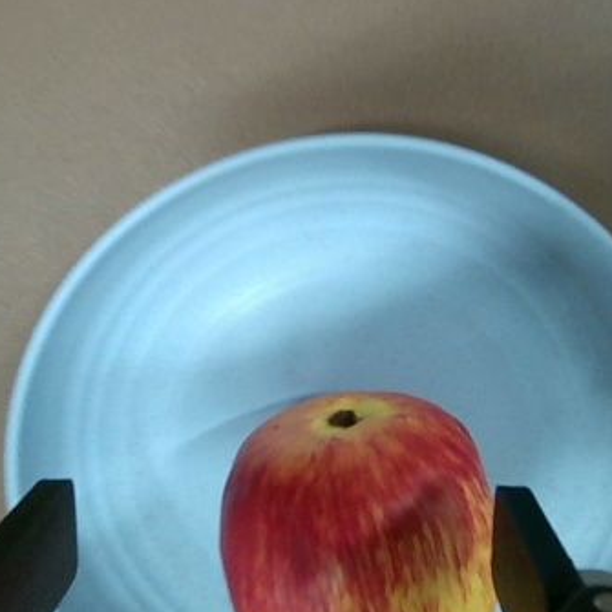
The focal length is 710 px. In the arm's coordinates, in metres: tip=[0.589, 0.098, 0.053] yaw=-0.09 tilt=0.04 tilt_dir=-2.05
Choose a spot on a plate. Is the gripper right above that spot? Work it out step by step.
Plate: at (344, 273)
Where the gripper would land: (286, 527)
Offset right in the picture ~ 0.014 m
Offset up in the picture ~ 0.052 m
Picture right, in the arm's axes = (cos(yaw), sin(yaw)) = (cos(-0.09), sin(-0.09)) = (0.996, -0.090)
Picture up, in the arm's axes = (-sin(yaw), cos(yaw)) = (0.090, 0.996)
Move = offset right * picture right + offset up * picture up = 0.014 * (0.996, -0.090) + 0.052 * (0.090, 0.996) = (0.019, 0.051) m
New position = tip + move = (0.589, 0.098) + (0.019, 0.051) = (0.608, 0.149) m
Length of the move = sqrt(0.019**2 + 0.051**2) = 0.054 m
Lined up (within 0.02 m)? 0.054 >= 0.02, so no
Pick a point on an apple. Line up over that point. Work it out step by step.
Apple: at (360, 536)
Where the gripper would land: (286, 527)
Offset right in the picture ~ 0.017 m
Offset up in the picture ~ 0.003 m
Picture right, in the arm's axes = (cos(yaw), sin(yaw)) = (cos(-0.09), sin(-0.09)) = (0.996, -0.090)
Picture up, in the arm's axes = (-sin(yaw), cos(yaw)) = (0.090, 0.996)
Move = offset right * picture right + offset up * picture up = 0.017 * (0.996, -0.090) + 0.003 * (0.090, 0.996) = (0.017, 0.001) m
New position = tip + move = (0.589, 0.098) + (0.017, 0.001) = (0.606, 0.099) m
Length of the move = sqrt(0.017**2 + 0.001**2) = 0.017 m
Lined up to begin with (within 0.02 m)? 0.017 < 0.02, so yes
